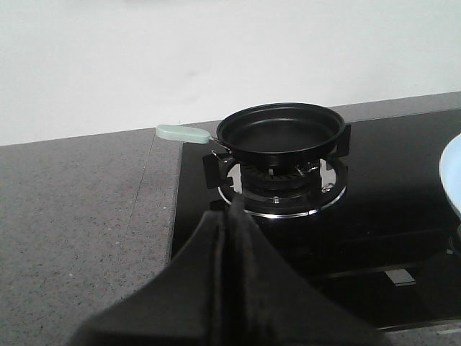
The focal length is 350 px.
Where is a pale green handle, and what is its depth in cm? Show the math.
Pixel: (171, 132)
Endpoints: (155, 130), (210, 137)
Size in the image = √((210 − 155)² + (137 − 130)²) = 55 px
Real size ≈ 6.5 cm
Distance = focal length × real size / size in the image = 350 × 6.5 / 55 = 41.4 cm
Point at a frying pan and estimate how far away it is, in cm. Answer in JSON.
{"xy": [277, 135], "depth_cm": 50.4}
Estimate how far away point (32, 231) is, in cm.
46.7
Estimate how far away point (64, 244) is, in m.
0.435
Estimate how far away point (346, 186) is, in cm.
47.7
